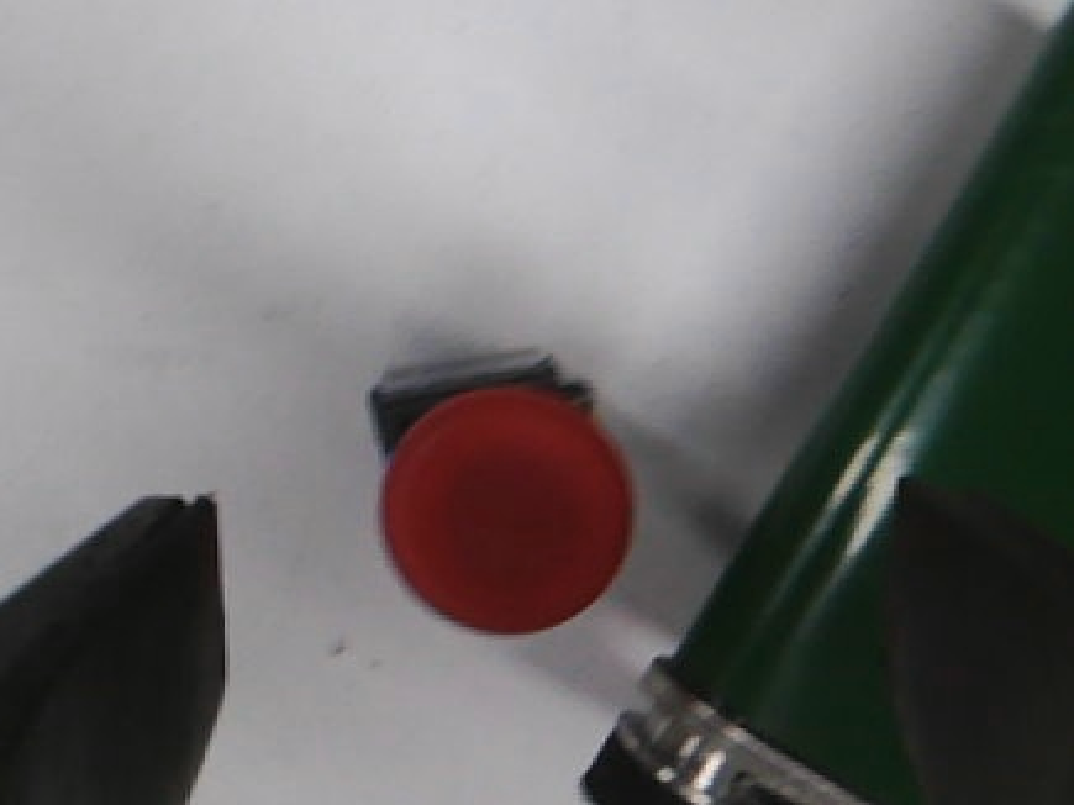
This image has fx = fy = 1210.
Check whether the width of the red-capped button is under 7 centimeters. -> yes
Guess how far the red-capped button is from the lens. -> It's roughly 18.2 centimeters from the lens.
